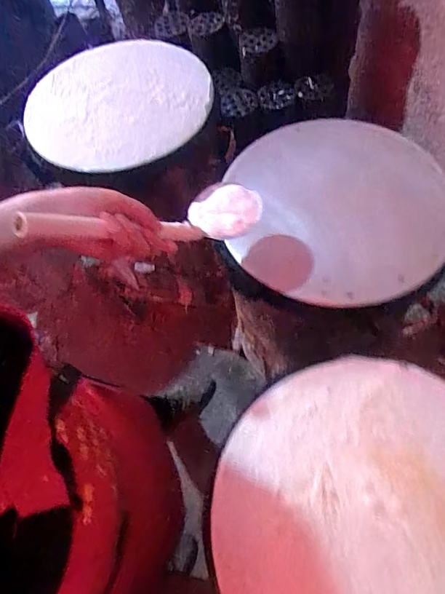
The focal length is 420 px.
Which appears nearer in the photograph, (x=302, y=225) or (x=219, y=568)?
(x=219, y=568)

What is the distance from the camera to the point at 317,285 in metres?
0.611

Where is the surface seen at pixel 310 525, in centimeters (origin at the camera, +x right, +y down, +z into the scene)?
(9.9, 25.8, 47.2)

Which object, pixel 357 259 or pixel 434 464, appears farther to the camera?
pixel 357 259

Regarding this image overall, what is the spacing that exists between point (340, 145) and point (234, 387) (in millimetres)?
851

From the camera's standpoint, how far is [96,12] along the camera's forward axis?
222.9cm

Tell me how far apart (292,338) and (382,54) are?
899mm

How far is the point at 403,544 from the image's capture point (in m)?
0.457

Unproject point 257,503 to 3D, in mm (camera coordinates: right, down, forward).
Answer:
(42, 243, 492)

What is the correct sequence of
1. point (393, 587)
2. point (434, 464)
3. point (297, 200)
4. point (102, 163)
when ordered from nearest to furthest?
point (393, 587) → point (434, 464) → point (297, 200) → point (102, 163)

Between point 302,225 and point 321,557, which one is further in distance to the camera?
point 302,225

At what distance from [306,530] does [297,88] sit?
99.5 centimetres

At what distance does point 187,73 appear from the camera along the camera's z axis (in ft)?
2.756

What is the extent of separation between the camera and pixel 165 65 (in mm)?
848

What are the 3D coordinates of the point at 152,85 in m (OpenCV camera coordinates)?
(-0.140, -0.421, 0.832)

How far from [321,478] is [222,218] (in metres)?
0.343

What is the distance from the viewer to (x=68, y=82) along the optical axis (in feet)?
2.837

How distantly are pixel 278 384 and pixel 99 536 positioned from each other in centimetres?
27.1

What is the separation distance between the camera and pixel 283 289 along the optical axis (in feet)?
2.026

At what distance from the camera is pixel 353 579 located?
0.441m

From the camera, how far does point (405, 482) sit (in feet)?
1.585

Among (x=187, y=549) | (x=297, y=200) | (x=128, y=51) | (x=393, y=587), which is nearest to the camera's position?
(x=393, y=587)

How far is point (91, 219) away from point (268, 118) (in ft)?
2.606
